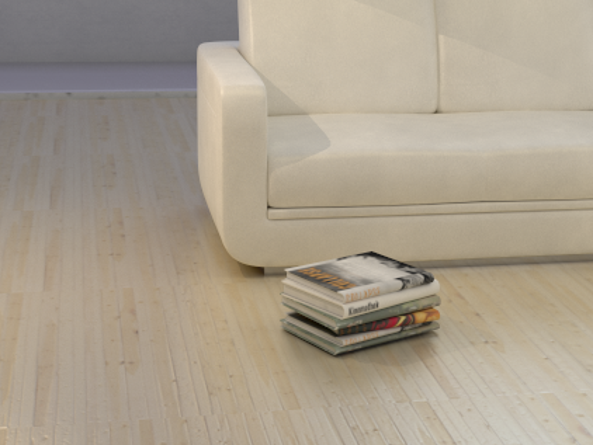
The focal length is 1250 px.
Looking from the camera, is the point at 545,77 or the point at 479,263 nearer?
the point at 479,263

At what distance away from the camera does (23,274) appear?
361 centimetres

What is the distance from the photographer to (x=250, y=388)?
282cm

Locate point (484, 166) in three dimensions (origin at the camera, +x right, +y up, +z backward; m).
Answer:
(0.55, 0.16, -3.62)

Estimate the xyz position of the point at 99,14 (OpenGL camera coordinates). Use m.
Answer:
(-1.18, 1.24, -7.51)

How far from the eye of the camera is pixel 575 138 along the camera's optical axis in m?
3.72

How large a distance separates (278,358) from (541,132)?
4.15 feet

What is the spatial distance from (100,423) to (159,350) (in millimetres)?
432

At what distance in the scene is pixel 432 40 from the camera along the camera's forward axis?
4122 millimetres

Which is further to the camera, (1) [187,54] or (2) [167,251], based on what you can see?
(1) [187,54]

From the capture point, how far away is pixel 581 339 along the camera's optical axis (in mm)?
3136

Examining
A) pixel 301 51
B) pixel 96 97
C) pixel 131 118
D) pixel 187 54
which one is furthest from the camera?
pixel 187 54

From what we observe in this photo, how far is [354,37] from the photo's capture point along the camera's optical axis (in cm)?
405

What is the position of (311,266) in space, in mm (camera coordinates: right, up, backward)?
(38, -111, -3182)

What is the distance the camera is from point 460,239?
367 cm

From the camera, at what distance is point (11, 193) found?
4.54 m

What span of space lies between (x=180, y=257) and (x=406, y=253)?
689mm

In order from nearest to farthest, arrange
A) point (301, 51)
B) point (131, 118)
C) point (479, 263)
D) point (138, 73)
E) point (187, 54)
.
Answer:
point (479, 263)
point (301, 51)
point (131, 118)
point (138, 73)
point (187, 54)

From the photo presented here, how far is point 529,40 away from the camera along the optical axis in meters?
4.15

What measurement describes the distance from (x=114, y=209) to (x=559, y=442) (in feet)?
7.18

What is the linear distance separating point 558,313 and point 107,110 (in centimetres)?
341

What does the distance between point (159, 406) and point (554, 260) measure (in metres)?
1.54

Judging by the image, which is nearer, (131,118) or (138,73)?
(131,118)
